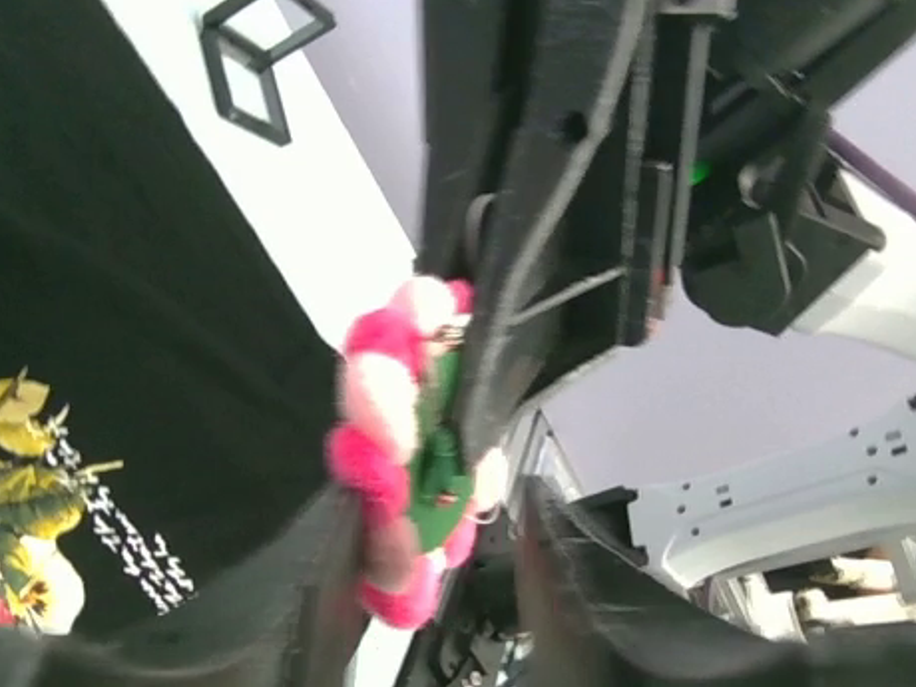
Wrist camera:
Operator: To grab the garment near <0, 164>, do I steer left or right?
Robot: Left.
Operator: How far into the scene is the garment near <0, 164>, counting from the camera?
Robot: 36.2 centimeters.
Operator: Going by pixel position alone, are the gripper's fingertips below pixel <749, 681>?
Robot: No.
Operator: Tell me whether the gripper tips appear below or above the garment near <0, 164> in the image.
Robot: Below.
